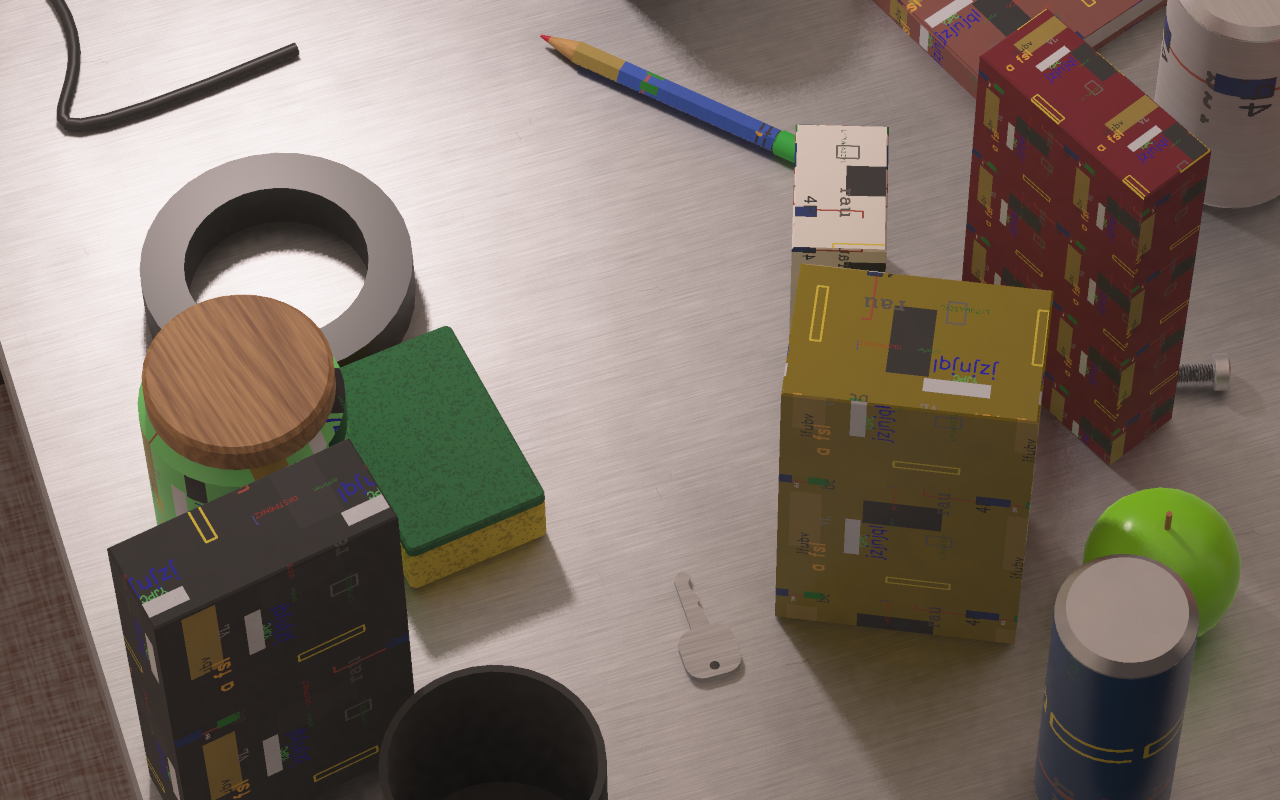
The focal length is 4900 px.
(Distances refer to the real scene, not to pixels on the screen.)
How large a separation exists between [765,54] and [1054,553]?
27.6cm

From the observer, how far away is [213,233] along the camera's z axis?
204.1 cm

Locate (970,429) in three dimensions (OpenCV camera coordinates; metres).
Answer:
(0.122, 0.011, 1.816)

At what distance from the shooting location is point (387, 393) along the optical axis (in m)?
1.971

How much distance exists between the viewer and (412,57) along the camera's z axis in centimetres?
210.3

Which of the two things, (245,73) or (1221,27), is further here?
(245,73)

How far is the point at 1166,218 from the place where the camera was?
73.12 inches

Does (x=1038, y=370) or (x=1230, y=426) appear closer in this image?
(x=1038, y=370)

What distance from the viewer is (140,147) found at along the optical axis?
207.8cm

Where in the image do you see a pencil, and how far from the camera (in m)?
[677,96], 2.078 m

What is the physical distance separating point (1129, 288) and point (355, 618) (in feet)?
1.067

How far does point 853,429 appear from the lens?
1827 mm

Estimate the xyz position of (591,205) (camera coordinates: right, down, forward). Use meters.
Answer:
(-0.020, -0.082, 2.059)

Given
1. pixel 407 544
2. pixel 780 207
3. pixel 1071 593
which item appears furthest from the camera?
pixel 780 207

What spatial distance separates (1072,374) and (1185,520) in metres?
0.091

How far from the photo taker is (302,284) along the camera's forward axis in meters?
2.038

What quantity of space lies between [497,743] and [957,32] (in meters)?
0.404

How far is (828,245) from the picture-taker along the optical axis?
1938 millimetres
